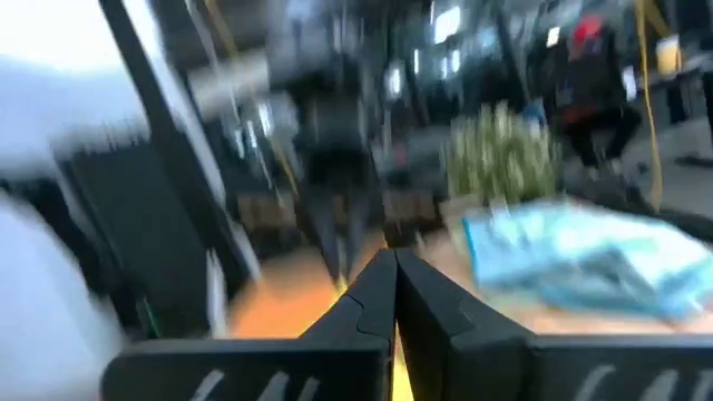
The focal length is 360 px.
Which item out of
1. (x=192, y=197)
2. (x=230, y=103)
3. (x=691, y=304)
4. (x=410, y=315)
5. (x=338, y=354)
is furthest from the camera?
(x=230, y=103)

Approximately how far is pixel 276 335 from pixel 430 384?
49.7cm

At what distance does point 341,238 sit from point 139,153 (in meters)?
0.67

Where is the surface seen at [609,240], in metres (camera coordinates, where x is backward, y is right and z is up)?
(-0.431, 0.299, -0.045)

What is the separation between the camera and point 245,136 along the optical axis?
8.606 feet

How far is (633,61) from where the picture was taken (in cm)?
268.8

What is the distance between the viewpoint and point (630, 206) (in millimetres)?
619

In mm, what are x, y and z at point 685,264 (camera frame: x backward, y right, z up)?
(-384, 348, -66)

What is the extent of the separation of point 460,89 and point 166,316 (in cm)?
272.2

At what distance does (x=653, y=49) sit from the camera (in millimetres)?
2736

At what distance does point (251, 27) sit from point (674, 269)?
2.75m

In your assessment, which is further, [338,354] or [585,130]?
[585,130]

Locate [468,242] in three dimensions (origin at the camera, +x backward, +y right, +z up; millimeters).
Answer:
(-577, 171, -63)

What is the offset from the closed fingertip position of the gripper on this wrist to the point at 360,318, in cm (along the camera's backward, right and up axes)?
(4.5, -1.1, -0.2)

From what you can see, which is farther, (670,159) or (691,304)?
(670,159)

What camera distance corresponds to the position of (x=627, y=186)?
0.66 metres

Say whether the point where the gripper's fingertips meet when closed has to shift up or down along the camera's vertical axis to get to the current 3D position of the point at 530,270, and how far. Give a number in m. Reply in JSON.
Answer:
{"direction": "down", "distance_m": 0.069}

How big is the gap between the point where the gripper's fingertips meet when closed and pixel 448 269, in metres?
0.56

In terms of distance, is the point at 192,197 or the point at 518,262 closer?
the point at 518,262

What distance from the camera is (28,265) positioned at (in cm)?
177.8

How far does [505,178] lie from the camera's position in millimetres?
572

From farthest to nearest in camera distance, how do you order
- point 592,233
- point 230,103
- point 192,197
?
point 230,103, point 192,197, point 592,233

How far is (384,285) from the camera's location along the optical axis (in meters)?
0.08

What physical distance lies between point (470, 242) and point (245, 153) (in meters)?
2.35

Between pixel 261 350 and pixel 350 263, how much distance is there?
10.09 inches

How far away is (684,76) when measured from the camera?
283.3 cm

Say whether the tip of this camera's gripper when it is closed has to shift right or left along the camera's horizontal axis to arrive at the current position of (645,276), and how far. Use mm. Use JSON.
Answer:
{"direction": "right", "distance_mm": 284}
